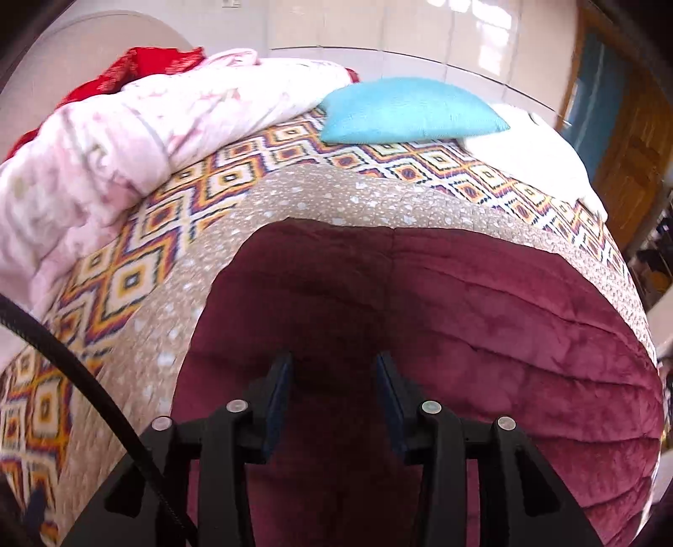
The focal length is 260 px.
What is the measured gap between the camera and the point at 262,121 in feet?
1.849

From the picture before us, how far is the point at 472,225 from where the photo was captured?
33.8 centimetres

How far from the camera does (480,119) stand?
1.436ft

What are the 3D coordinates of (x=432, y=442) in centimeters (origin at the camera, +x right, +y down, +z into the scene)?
(2.9, 4.4, 6.2)

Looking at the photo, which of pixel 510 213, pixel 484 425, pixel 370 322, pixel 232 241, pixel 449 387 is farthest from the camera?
pixel 510 213

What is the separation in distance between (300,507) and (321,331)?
0.098 meters

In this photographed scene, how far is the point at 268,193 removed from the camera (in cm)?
37.1

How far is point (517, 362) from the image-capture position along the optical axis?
0.133 m

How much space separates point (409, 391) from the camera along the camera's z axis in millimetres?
85

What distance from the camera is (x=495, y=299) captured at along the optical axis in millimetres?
157

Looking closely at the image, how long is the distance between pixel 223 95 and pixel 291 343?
58.3 cm

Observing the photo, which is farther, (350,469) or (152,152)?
(152,152)

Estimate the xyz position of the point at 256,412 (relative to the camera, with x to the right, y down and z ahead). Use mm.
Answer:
(-24, 38, 73)

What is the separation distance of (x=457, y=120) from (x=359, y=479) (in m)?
0.658

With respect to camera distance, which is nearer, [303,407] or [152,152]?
[303,407]

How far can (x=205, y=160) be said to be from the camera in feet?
1.570

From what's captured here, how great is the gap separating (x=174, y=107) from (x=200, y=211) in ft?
0.867
